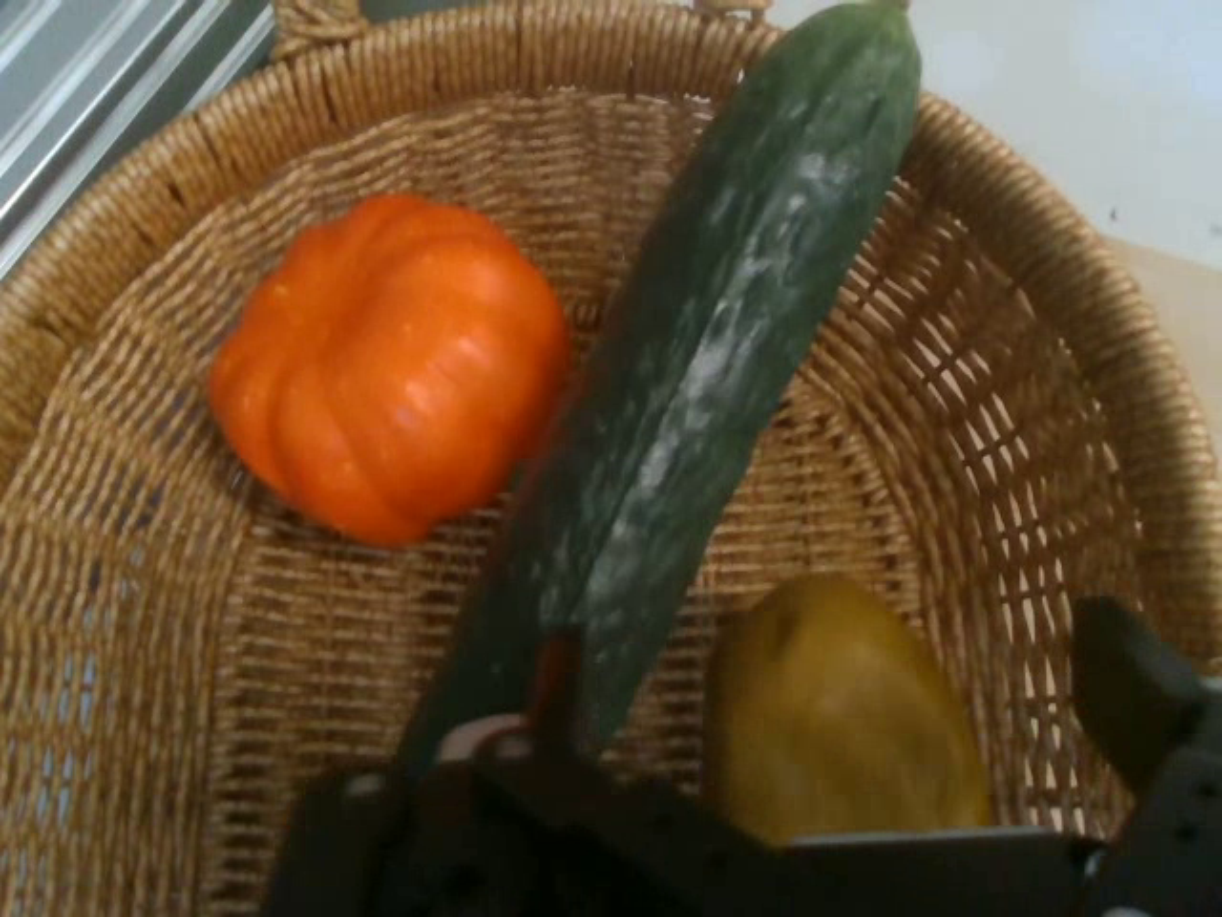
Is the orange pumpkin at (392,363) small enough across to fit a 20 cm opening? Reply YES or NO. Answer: YES
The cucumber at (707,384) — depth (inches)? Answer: 8.3
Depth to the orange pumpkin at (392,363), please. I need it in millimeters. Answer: 236
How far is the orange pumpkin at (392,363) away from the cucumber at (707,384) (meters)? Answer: 0.068
